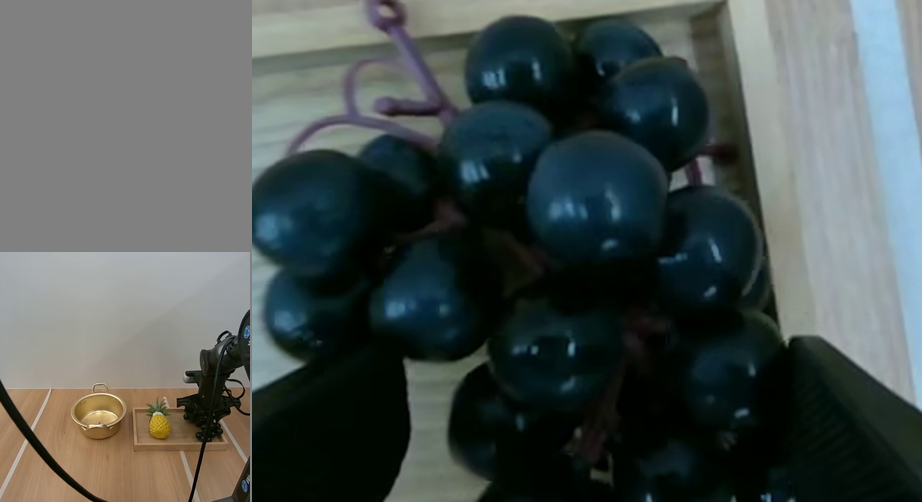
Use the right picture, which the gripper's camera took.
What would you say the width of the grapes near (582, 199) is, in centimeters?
~2.0cm
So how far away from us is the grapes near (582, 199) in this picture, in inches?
~3.6in
